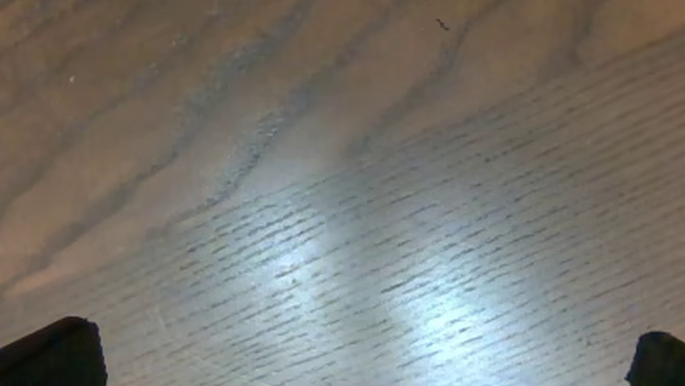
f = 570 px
How far away from the viewer does the spot at column 447, row 106 sit? (Unit: cm)
Answer: 17.7
camera to the spot at column 115, row 77 longer than camera to the spot at column 164, row 383?
Answer: no
For the spot at column 659, row 131 and the spot at column 113, row 360, which is farther from the camera?
Answer: spot at column 113, row 360
What distance separates the spot at column 649, row 277 from the camera? (Unit: cm)
Answer: 19.9
Give me the depth of the spot at column 181, row 221. (Unit: cm)
Answer: 20.2
So how far is the spot at column 181, row 221 from the spot at column 113, row 360? (Unit: cm)
Answer: 7.3
